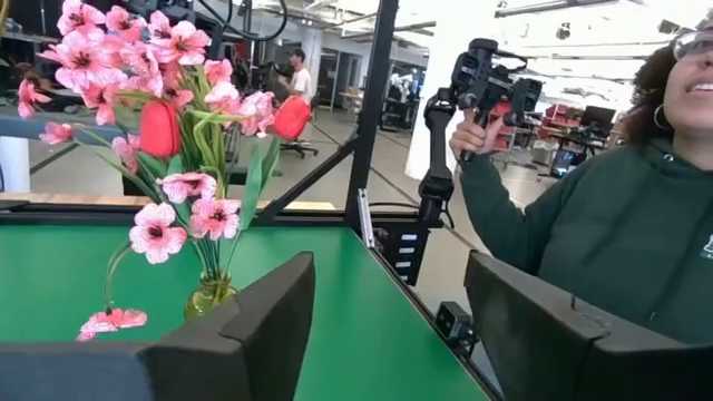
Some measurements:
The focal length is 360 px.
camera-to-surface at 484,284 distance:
93 millimeters
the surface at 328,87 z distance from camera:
5322 millimeters
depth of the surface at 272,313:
69 millimeters
